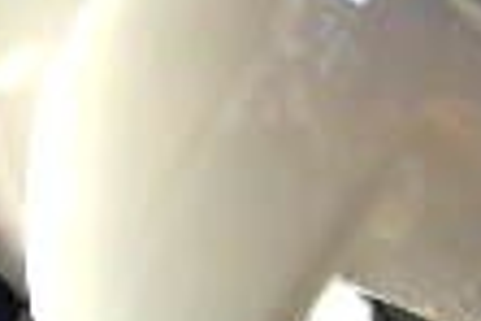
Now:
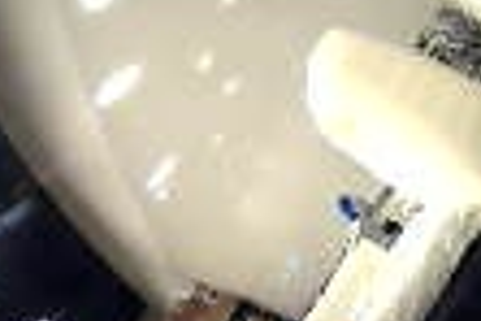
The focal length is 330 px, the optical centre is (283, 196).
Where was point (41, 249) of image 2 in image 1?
out of view
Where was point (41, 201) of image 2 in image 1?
out of view
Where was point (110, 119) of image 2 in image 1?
[5, 108]
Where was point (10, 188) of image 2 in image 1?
out of view
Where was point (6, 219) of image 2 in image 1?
out of view
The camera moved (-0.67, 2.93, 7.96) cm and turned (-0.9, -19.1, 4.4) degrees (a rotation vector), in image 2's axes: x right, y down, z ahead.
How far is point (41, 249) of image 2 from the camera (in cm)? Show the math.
In image 1: out of view, so can't triangulate
Depth ≈ 325.5 cm
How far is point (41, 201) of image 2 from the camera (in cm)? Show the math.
In image 1: out of view, so can't triangulate
Depth ≈ 316.6 cm
